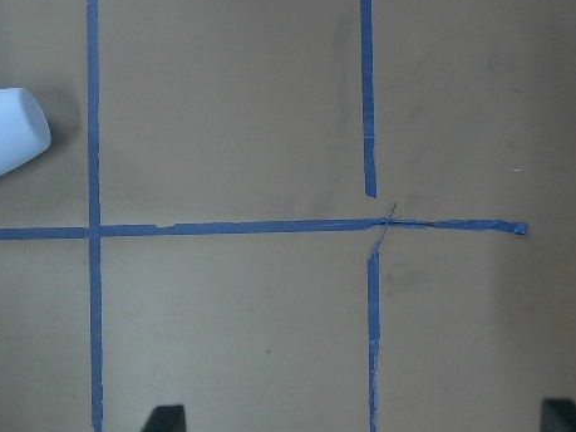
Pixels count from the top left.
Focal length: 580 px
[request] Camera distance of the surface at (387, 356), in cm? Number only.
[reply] 50.8
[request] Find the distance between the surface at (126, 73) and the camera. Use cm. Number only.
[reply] 52.0
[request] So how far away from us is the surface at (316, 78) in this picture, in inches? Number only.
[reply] 20.1
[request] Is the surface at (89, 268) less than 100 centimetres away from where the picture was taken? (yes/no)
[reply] Yes
